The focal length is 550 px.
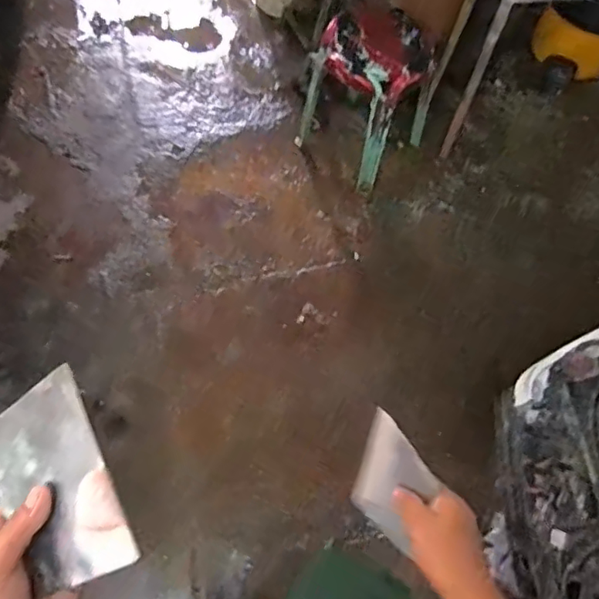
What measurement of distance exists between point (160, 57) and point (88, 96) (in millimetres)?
316

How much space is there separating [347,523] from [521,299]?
897 mm

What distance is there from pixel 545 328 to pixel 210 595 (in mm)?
1253

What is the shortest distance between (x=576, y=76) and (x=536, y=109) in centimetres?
17.3

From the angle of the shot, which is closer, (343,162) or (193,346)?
(193,346)

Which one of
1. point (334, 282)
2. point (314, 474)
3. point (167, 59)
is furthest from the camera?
point (167, 59)

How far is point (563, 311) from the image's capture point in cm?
179.7

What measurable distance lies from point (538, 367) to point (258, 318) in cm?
84.3

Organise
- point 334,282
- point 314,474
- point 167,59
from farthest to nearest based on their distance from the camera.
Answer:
1. point 167,59
2. point 334,282
3. point 314,474

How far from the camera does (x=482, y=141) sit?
1.921m

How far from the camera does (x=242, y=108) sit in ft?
6.572

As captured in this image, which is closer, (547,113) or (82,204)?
(82,204)

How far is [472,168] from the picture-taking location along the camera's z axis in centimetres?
187.3

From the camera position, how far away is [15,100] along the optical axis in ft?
6.587

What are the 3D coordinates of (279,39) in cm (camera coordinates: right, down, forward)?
(-7.8, -100.5, 209.8)

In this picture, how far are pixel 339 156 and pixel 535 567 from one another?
135.9cm

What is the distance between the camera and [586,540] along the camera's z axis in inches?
41.00

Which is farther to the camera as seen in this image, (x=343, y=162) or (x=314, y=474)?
(x=343, y=162)

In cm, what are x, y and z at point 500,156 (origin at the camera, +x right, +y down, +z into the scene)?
(66.5, -47.6, 184.3)

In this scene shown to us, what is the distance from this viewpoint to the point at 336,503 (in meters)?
1.474

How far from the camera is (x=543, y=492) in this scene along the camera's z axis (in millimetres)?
1542

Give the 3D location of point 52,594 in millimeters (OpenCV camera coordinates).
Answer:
(-171, 204, 378)

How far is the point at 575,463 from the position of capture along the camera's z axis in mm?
1145
